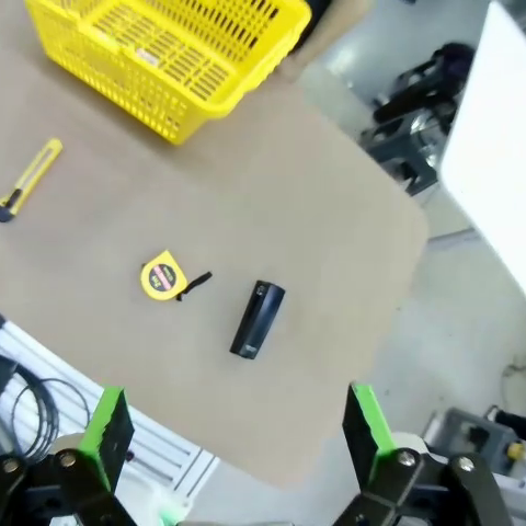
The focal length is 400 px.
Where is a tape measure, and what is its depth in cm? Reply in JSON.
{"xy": [162, 277], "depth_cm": 54.9}
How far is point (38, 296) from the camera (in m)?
0.507
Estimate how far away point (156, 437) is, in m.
0.683
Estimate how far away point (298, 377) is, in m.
0.623
